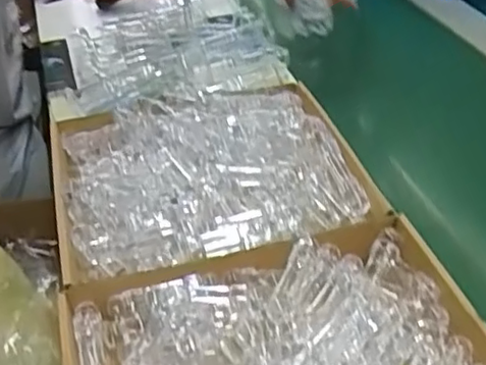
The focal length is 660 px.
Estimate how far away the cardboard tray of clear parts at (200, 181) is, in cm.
67.8
